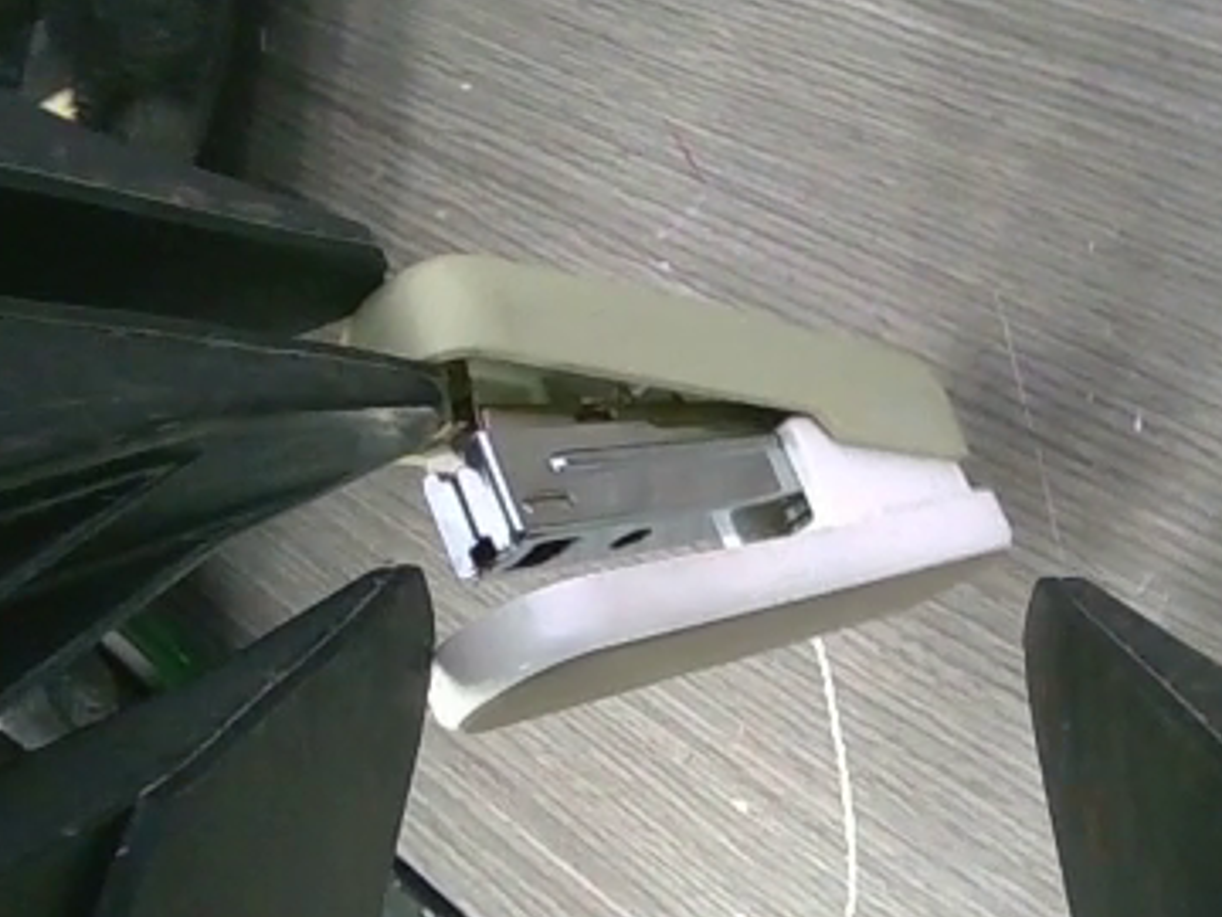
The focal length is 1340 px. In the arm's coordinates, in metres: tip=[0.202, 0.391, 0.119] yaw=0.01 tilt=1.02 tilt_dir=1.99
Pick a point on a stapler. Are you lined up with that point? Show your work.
Stapler: at (738, 483)
Where the gripper would land if it went straight down: (898, 582)
Error right in the image ≈ -0.020 m
Error up in the image ≈ 0.014 m
Image right, in the arm's axes = (cos(yaw), sin(yaw)) = (cos(0.01), sin(0.01)) = (1.000, 0.010)
Image up, in the arm's axes = (-sin(yaw), cos(yaw)) = (-0.010, 1.000)
Move = error right × image right + error up × image up = -0.020 × (1.000, 0.010) + 0.014 × (-0.010, 1.000) = (-0.020, 0.014) m
Target = tip + move = (0.202, 0.391) + (-0.020, 0.014) = (0.182, 0.405) m
Distance to move = √((-0.020)² + 0.014²) = 0.024 m
Lined up (within 0.02 m)? 0.024 ≥ 0.02, so no
